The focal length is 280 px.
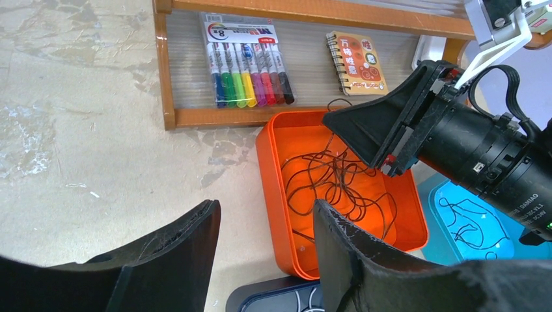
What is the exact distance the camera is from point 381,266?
0.206ft

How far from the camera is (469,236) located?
44.2cm

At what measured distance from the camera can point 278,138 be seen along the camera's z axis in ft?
1.211

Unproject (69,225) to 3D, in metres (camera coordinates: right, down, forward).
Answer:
(-0.204, 0.065, 0.268)

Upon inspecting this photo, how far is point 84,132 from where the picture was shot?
0.966 feet

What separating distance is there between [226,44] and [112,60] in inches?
5.27

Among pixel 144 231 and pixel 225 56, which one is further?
pixel 225 56

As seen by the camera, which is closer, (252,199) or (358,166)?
(252,199)

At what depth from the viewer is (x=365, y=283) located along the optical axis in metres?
0.061

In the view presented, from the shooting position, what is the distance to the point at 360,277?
65 millimetres

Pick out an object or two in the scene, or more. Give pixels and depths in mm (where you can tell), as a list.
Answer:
- orange tray (267,168): 325 mm
- dark cables (329,185)

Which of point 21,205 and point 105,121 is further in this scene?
point 105,121

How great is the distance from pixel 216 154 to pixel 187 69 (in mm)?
113

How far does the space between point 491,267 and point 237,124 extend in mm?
319

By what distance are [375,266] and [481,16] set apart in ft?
0.694

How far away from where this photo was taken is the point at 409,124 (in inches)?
9.02

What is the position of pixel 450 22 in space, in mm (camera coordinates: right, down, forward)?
(188, -150, 305)

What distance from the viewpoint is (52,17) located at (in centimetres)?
31.4
